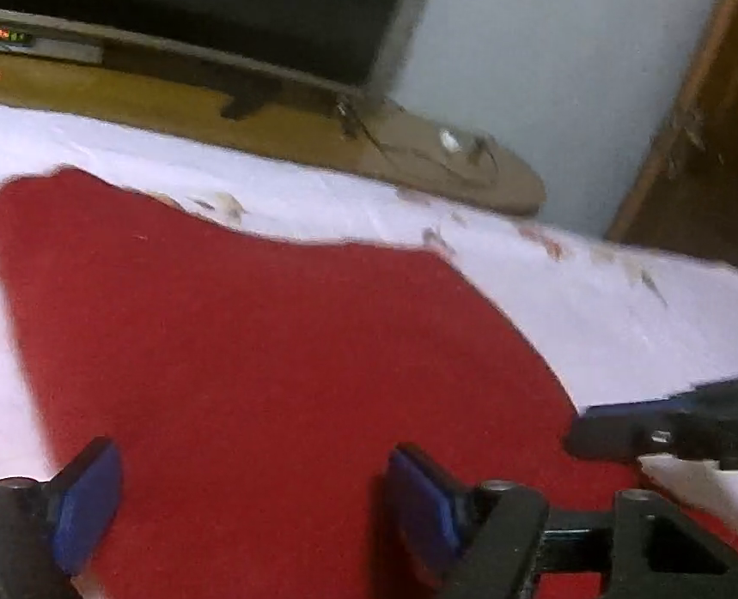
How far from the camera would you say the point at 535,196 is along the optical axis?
1216 millimetres

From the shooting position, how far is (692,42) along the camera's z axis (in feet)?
4.80

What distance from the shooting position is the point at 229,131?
821 millimetres

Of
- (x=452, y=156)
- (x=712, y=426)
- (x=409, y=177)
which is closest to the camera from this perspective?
(x=712, y=426)

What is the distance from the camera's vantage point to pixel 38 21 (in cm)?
71.9

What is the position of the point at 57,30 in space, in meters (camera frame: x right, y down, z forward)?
(-0.404, -0.367, 0.740)

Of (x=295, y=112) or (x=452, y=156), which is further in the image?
(x=452, y=156)

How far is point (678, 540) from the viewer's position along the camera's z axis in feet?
0.28

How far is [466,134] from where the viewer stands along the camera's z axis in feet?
4.53

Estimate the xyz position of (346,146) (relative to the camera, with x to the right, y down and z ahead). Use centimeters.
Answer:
(-3.0, -23.2, 96.6)

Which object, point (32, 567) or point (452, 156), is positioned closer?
point (32, 567)

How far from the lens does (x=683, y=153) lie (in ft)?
4.93

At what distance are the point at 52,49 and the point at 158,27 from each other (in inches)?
5.88

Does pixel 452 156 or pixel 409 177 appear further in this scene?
pixel 452 156

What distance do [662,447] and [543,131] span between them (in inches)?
52.03

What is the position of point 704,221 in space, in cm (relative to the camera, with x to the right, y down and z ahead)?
(97.1, -21.6, 165.7)

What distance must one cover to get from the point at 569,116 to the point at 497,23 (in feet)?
1.04

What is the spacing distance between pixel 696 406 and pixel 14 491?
10.12 inches

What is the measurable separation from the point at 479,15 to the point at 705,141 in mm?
728

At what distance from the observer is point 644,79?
4.843 feet

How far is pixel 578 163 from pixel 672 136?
0.28m

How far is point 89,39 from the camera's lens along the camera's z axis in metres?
0.77

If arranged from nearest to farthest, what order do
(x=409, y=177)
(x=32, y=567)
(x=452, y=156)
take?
(x=32, y=567)
(x=409, y=177)
(x=452, y=156)
